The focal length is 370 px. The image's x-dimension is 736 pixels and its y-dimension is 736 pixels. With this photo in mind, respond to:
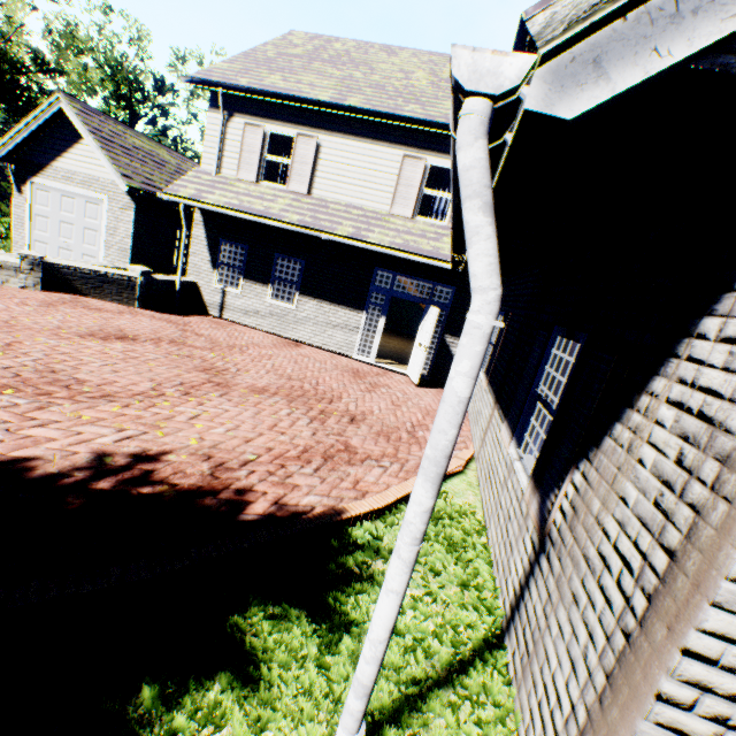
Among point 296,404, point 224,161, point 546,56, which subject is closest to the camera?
point 546,56

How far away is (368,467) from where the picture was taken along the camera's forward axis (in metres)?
5.17

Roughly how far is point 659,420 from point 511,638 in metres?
2.14

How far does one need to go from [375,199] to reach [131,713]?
1133 cm

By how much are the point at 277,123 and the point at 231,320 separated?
624 centimetres

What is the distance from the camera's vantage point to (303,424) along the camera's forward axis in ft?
19.5

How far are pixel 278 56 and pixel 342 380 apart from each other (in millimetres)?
11993

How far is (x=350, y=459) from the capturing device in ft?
17.2

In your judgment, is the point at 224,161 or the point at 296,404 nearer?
the point at 296,404

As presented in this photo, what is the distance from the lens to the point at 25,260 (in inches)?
348

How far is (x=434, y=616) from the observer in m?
3.06

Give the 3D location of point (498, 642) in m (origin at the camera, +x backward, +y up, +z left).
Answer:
(-2.98, -2.22, -1.06)

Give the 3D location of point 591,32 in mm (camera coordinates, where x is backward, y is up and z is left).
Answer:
(-1174, 1069, -713)

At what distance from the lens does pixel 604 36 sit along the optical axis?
1.19 m

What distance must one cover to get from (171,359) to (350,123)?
8418 millimetres

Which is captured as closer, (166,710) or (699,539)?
(699,539)

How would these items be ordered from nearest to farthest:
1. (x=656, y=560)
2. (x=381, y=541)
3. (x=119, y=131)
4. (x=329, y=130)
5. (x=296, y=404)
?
(x=656, y=560), (x=381, y=541), (x=296, y=404), (x=329, y=130), (x=119, y=131)

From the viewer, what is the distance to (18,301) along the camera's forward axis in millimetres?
7934

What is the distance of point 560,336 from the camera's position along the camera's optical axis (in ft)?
12.7

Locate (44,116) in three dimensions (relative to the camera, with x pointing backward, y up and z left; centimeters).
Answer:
(-1214, 829, 1068)

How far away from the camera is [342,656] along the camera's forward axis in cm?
243

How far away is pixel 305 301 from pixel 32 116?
10916 millimetres

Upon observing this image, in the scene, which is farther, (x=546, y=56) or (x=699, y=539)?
(x=699, y=539)
